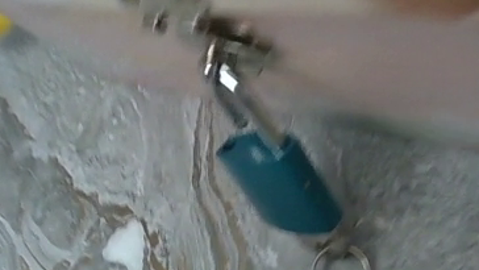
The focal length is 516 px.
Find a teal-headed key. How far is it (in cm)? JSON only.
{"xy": [280, 183], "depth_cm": 11.6}
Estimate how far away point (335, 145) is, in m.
0.148
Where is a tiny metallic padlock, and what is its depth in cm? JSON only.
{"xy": [227, 70], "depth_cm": 10.6}
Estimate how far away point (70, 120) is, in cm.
22.7
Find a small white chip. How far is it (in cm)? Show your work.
Pixel: (122, 249)
Opposite edges: (120, 264), (145, 232)
Size in the image = sqrt((145 - 120)**2 + (264 - 232)**2) = 41 px
True size ~ 1.4 cm
Depth = focal length * true size / size in the image = 516 * 1.4 / 41 = 17.6 cm
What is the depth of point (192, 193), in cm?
17.2
